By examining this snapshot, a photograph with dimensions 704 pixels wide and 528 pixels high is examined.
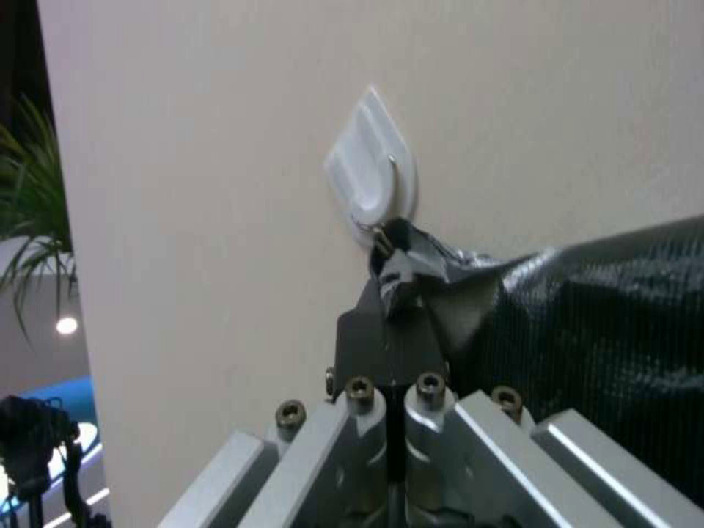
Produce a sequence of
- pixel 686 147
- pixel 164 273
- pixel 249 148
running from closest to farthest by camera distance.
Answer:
pixel 686 147, pixel 249 148, pixel 164 273

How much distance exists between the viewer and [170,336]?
355 millimetres

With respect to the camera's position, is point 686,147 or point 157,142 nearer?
point 686,147

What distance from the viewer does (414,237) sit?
0.142 metres

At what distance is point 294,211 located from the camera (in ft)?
0.717

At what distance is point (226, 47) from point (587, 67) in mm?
246

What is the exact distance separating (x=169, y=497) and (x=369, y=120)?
14.26 inches

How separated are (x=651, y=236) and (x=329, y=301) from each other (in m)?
0.140

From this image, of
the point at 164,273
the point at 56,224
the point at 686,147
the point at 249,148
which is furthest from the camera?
the point at 56,224

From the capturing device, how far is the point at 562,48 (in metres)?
0.124

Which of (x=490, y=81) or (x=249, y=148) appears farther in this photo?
(x=249, y=148)

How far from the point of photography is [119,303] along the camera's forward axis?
1.572 feet

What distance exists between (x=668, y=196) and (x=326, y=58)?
6.35 inches

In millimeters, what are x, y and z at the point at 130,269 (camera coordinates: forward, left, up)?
(444, 280, -4)

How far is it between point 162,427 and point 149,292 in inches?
4.39

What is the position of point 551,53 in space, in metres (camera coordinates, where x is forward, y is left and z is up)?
(0.126, -0.071, 0.057)

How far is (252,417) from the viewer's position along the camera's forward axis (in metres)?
0.251

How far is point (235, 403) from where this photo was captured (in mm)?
265

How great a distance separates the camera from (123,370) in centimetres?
47.3

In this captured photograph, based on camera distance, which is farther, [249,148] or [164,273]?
[164,273]

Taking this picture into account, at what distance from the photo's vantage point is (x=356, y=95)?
18.5cm

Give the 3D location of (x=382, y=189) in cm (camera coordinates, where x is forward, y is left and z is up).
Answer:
(16.8, -1.4, 2.7)

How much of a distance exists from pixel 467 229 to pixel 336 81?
98 millimetres
